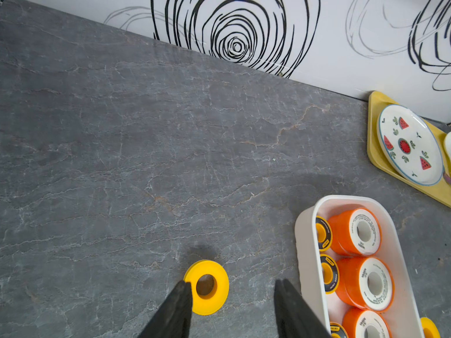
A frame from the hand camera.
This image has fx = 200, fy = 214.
Left/right direction to push the orange spool @ x=356, y=228 to the yellow spool @ x=206, y=304: left.
The answer for where the yellow spool @ x=206, y=304 is vertically in the image relative to the orange spool @ x=356, y=228 is down.
